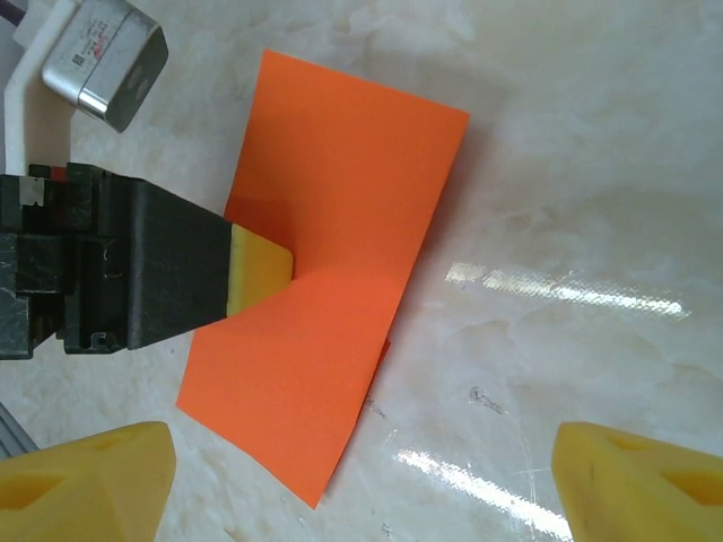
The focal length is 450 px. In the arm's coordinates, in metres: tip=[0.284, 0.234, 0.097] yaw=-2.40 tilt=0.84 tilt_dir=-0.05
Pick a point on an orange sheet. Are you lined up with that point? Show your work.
Orange sheet: at (345, 163)
Spot straight below the gripper: (513, 390)
Gap right in the image ≈ -0.052 m
Gap up in the image ≈ 0.090 m
Image right, in the arm's axes = (cos(yaw), sin(yaw)) = (cos(-2.40), sin(-2.40)) = (-0.737, -0.675)
Image up, in the arm's axes = (-sin(yaw), cos(yaw)) = (0.675, -0.737)
Move = gap right × image right + gap up × image up = -0.052 × (-0.737, -0.675) + 0.090 × (0.675, -0.737) = (0.099, -0.031) m
New position = tip + move = (0.284, 0.234) + (0.099, -0.031) = (0.383, 0.203) m
Distance to move = √(0.099² + (-0.031)²) = 0.104 m
Lined up (within 0.02 m)? 0.104 ≥ 0.02, so no
